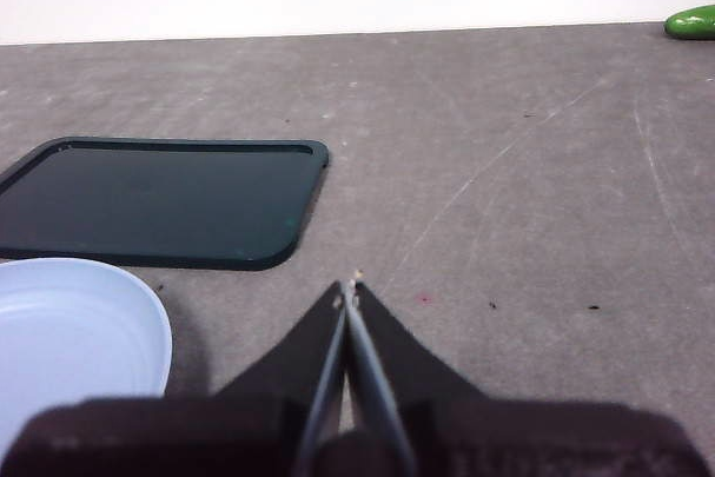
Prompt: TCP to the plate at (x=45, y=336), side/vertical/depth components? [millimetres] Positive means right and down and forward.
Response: [-171, 113, 148]

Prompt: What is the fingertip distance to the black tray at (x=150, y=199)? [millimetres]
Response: 314

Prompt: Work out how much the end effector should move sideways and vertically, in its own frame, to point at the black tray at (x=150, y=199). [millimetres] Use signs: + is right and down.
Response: [-148, 77]

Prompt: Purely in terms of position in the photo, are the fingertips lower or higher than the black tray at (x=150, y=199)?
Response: lower

